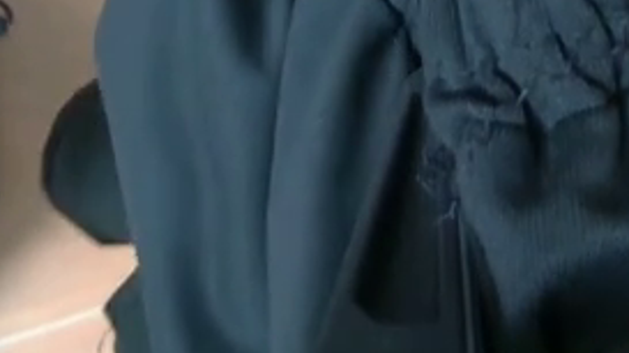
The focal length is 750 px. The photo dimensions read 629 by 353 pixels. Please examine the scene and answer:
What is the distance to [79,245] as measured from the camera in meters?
1.145

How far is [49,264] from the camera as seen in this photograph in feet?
3.707

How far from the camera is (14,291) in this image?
1.121 meters

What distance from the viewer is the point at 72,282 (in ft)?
3.737

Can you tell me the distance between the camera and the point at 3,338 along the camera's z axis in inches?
44.09

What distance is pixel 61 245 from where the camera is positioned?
113.2cm

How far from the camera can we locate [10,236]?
1.117 metres
